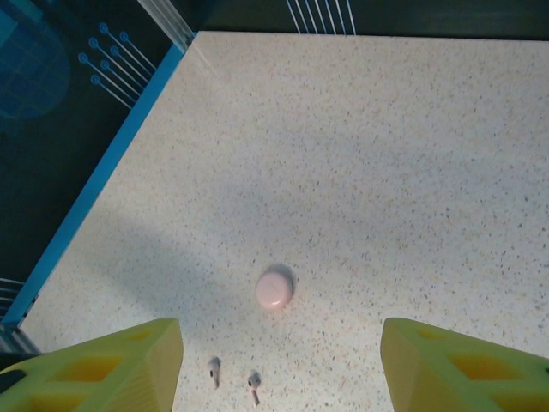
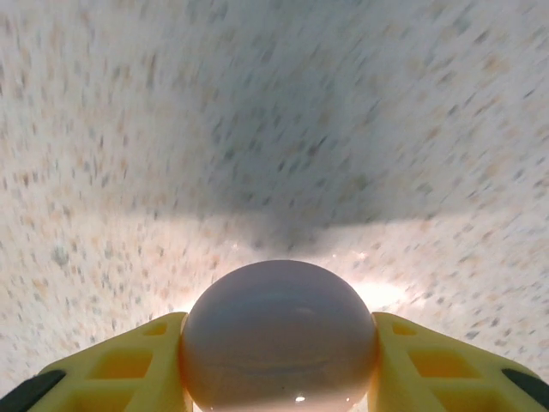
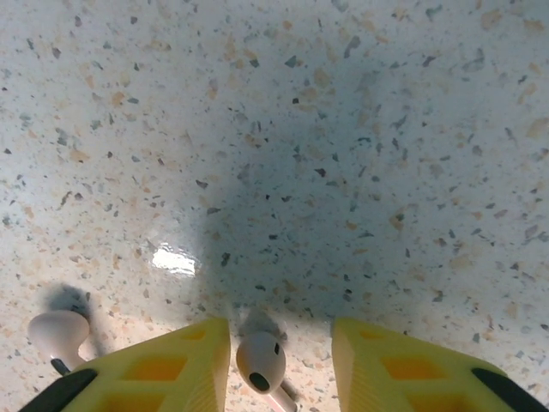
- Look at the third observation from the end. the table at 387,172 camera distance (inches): 17.4
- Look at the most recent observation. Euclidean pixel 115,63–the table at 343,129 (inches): 2.3
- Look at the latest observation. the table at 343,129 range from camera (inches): 3.2
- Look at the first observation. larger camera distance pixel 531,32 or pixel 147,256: pixel 147,256
